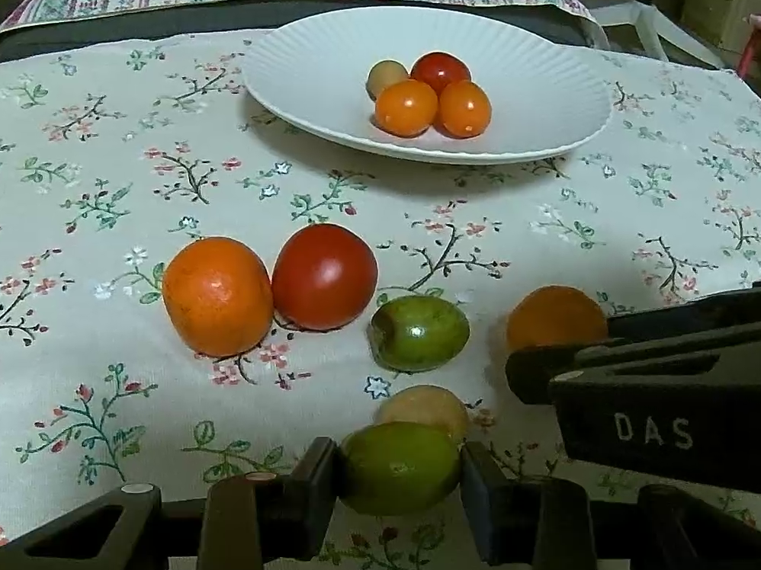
Prompt: Sweeping a ruler's edge bottom-to-top across the picture, which object does it meet first, the orange tomato near (407,105) or the green fruit near (412,332)?
Response: the green fruit

Prompt: If the only one of the orange tomato near (407,105) and the green fruit near (412,332) left unmoved is the one nearest the lens, is the green fruit near (412,332) left unmoved?
Response: yes

Prompt: A robot reported the green fruit near (412,332) as the less distant object compared with the orange tomato near (407,105). Was that report accurate?
Response: yes

